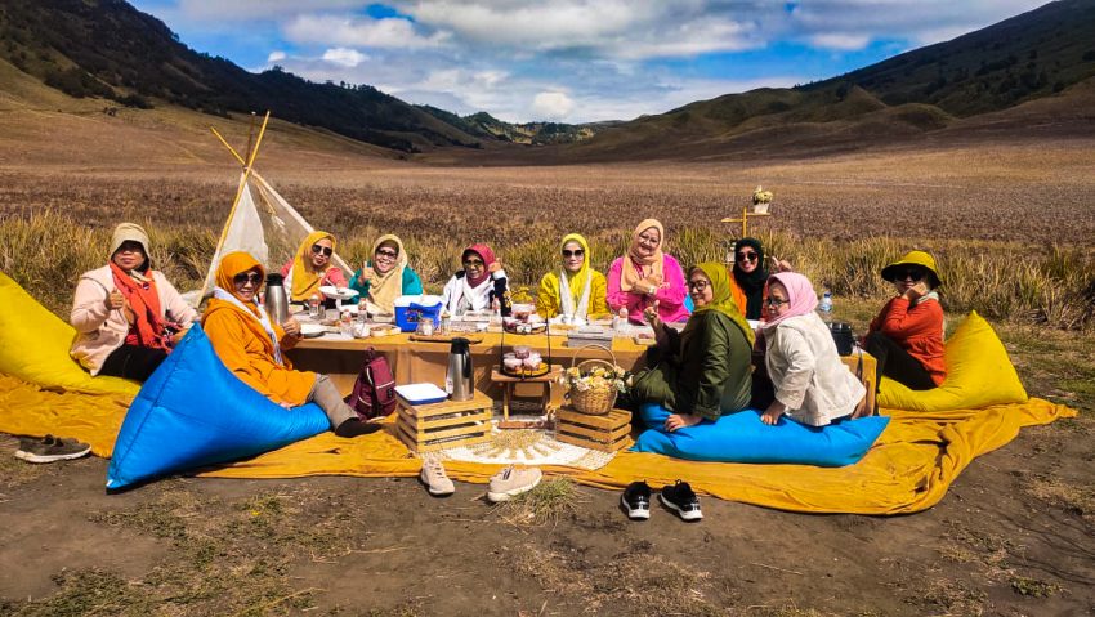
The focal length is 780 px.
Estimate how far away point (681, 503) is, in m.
4.461
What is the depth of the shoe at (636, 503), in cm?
448.0
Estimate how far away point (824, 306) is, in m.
7.242
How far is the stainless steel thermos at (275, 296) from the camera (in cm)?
606.6
